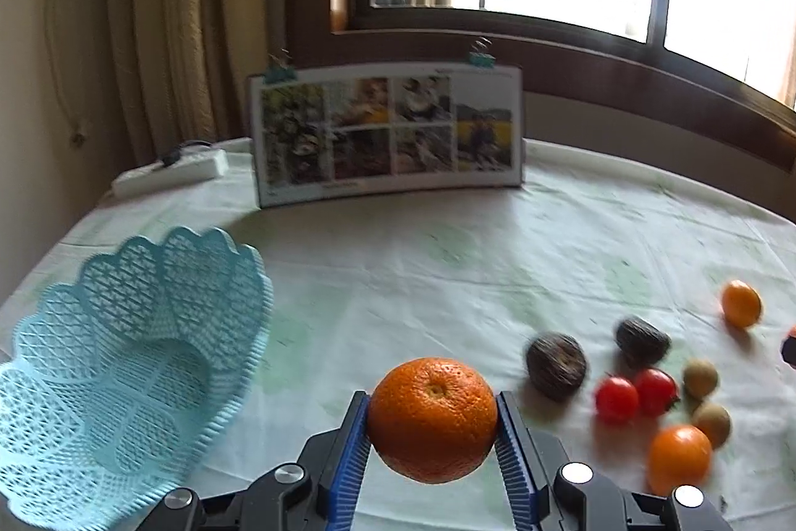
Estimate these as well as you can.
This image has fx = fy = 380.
* **nearer item, the light blue lattice basket vs the orange located at (432, 411):** The orange.
* **the dark wrinkled fruit located at (555, 358) observed depth:** 19.9 cm.
* **grip width for the orange located at (432, 411):** 3.6 cm.
